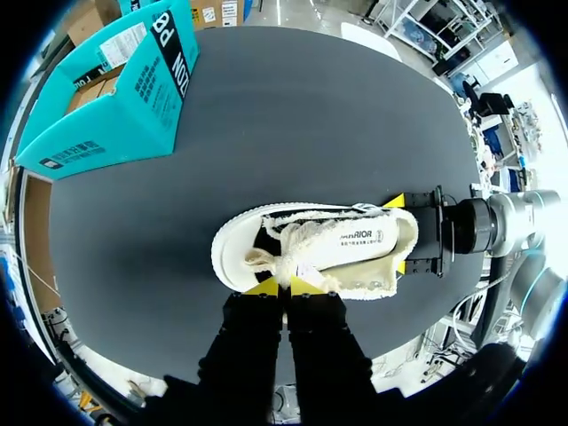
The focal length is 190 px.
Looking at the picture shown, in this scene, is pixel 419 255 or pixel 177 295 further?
pixel 419 255

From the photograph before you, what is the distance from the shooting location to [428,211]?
0.922 feet

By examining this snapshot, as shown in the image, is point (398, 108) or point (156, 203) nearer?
point (156, 203)

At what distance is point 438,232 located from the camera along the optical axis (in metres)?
0.206

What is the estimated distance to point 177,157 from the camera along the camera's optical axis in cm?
21.3

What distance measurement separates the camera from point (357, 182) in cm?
25.4

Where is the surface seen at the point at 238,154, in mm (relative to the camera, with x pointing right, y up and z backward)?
(-61, 69, -229)

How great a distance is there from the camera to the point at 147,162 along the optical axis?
0.204 meters

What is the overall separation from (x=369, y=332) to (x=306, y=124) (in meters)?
0.342

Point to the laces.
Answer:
(261,260)

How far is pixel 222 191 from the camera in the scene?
0.723ft

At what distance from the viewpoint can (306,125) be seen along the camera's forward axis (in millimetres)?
250

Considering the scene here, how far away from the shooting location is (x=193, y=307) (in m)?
0.197

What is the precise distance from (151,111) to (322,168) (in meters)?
0.223

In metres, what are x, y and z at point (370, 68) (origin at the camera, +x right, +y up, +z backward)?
(0.188, 0.312, -0.299)

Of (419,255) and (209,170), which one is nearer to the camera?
(209,170)

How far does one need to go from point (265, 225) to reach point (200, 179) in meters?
0.104

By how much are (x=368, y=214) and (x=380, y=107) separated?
0.219 metres
